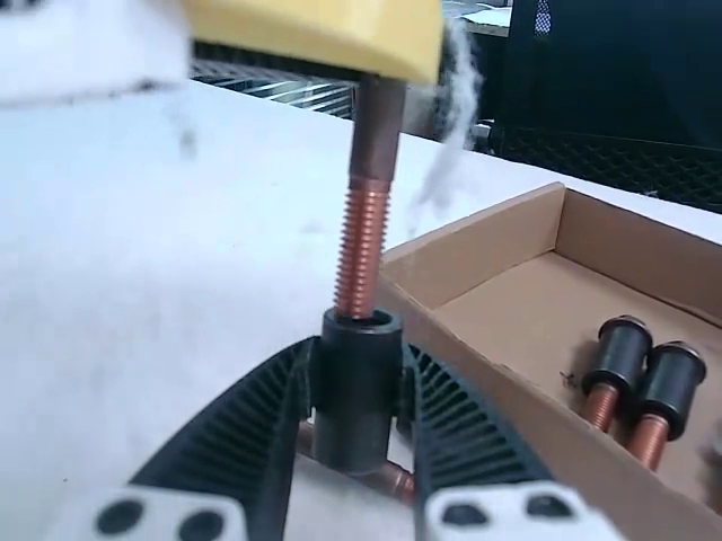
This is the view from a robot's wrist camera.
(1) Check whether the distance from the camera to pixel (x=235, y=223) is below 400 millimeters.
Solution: yes
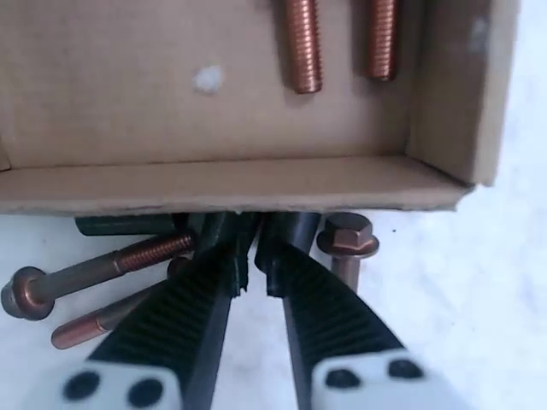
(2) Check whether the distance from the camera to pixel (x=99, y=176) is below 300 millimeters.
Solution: yes
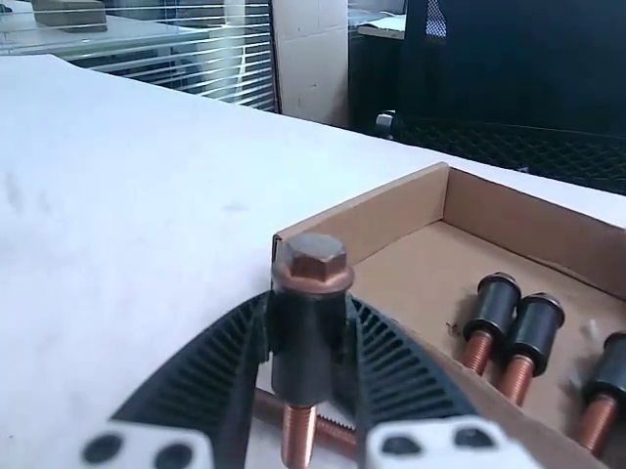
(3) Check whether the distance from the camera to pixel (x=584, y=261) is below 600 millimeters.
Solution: yes
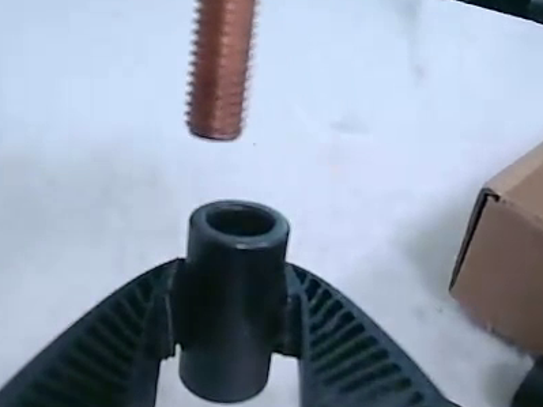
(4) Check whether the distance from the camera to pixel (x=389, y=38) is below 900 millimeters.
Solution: yes
